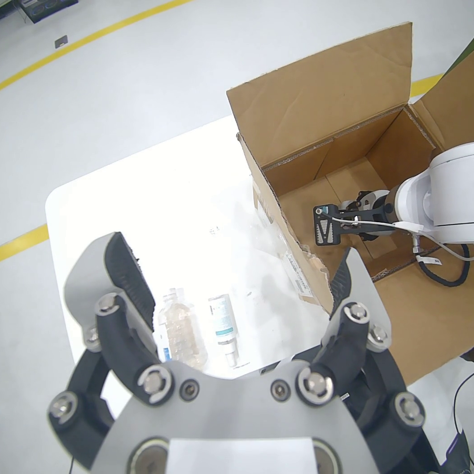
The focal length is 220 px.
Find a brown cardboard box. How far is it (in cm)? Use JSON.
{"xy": [328, 125], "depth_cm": 34.4}
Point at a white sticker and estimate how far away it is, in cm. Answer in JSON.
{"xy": [430, 261], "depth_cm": 28.6}
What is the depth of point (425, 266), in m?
0.278
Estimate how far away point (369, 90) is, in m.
0.327
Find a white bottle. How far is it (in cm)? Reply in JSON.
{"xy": [220, 305], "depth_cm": 43.8}
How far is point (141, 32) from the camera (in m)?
1.329
